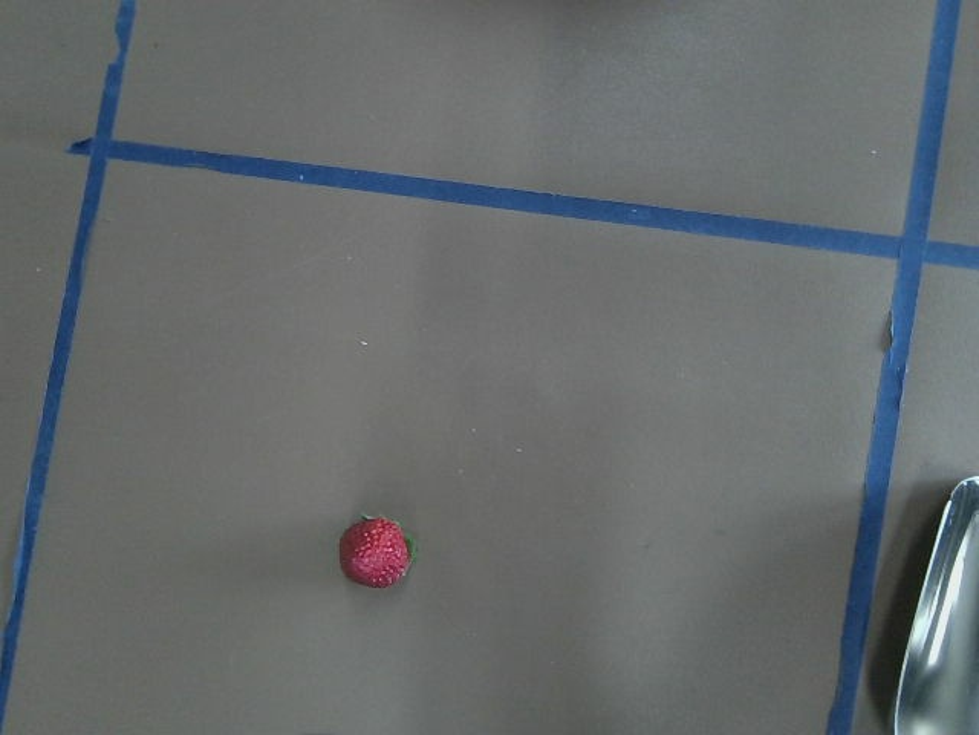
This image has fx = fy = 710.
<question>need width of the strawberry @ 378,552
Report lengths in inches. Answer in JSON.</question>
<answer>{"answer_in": 1.2}</answer>
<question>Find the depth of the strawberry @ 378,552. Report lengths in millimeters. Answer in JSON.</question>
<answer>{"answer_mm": 312}</answer>
